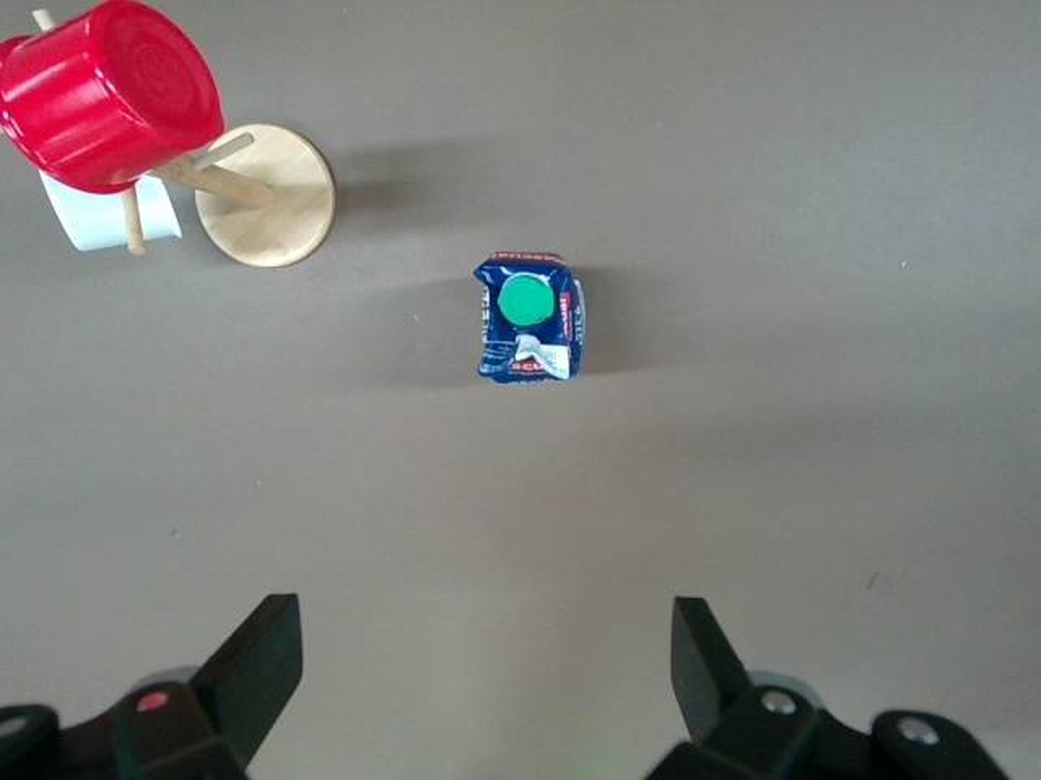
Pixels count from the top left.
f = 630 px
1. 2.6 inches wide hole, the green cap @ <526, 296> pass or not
Yes.
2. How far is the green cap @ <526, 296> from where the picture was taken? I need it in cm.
Its depth is about 39.4 centimetres.
